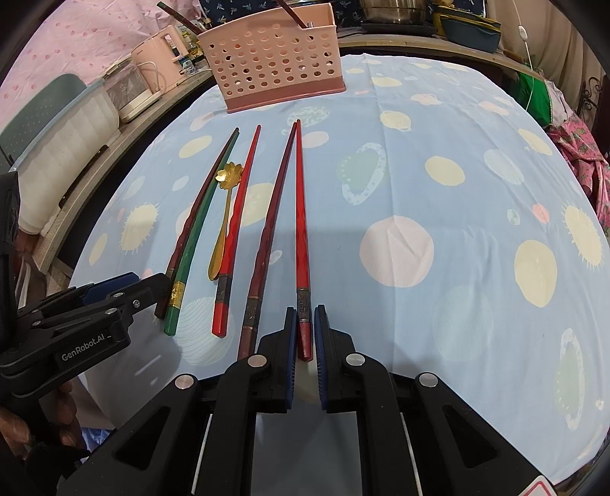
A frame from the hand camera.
Q1. So how far away from us is the spot at pixel (400, 391) in this picture? Report lengths in millimetres. Leave out the unit.
A1. 62

Q2. I'd like the distance from the camera to the round table at (458, 191). Report lengths in millimetres. Leave out the unit.
A2. 143

Q3. Determine the distance from the spot at pixel (155, 187) to the round table at (458, 191). Report lengths in millimetres. Leave out the unit.
A3. 319

